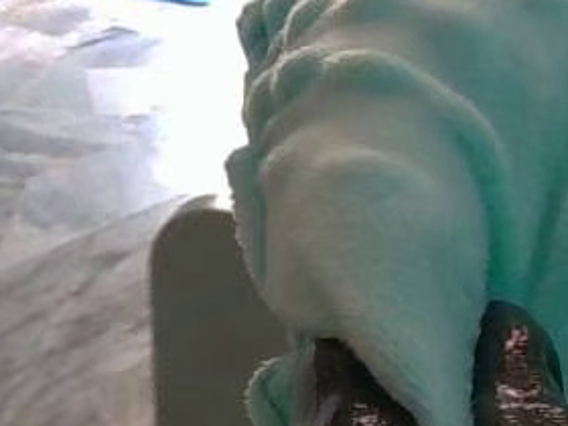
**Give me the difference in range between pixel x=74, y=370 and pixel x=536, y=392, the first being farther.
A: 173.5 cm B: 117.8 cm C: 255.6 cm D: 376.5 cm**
B

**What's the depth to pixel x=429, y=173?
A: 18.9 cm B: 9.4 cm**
B

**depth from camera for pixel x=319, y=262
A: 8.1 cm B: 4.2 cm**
A

